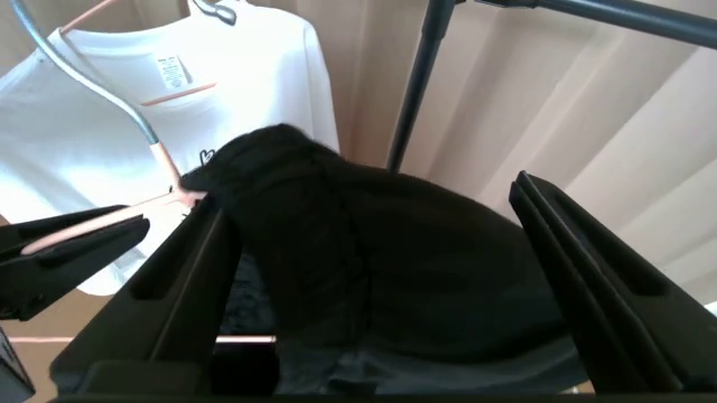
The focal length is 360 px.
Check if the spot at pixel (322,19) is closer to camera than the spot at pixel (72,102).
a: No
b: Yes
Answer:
a
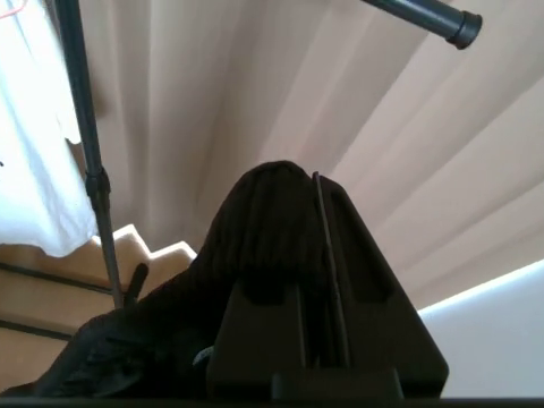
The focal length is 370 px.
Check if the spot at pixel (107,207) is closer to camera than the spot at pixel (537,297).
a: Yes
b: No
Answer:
a
